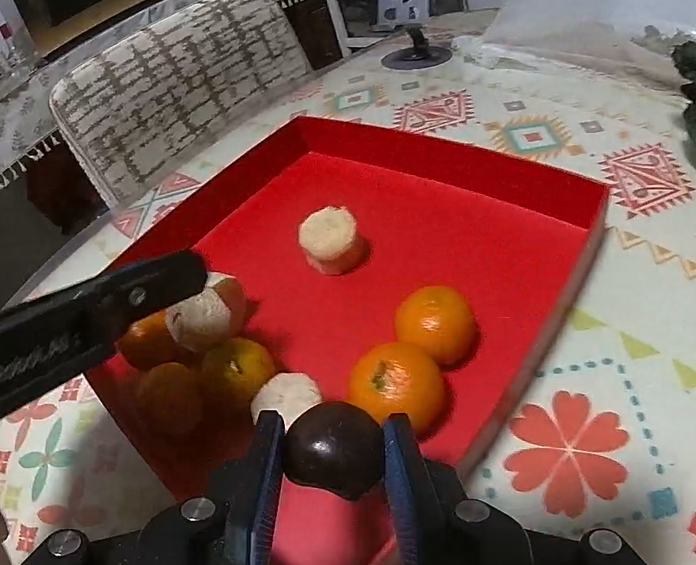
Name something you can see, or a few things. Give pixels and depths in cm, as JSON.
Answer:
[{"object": "dark round fruit", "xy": [333, 452], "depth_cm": 10.4}, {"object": "red tray", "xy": [590, 244], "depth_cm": 18.7}, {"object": "counter", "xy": [662, 389], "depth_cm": 15.6}]

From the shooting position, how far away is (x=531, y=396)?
0.564 ft

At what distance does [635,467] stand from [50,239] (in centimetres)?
167.9

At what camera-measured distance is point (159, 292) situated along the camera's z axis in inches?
5.74

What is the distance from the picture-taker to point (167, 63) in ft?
1.770

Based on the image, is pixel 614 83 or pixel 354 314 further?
pixel 614 83

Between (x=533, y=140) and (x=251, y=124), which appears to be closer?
(x=533, y=140)

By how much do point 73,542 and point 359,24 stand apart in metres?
1.670

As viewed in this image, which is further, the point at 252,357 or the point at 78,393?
the point at 78,393

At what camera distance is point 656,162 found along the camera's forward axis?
257 millimetres

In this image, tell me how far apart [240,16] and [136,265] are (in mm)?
619

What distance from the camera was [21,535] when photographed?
0.166m

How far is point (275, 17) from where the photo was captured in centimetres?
63.9

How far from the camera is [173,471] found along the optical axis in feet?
0.587

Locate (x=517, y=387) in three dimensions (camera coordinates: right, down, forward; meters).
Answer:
(0.066, 0.039, 0.160)

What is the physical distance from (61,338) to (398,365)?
111 mm

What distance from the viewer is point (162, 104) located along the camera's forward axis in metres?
0.555

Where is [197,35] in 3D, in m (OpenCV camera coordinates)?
(-0.216, -0.366, 0.558)
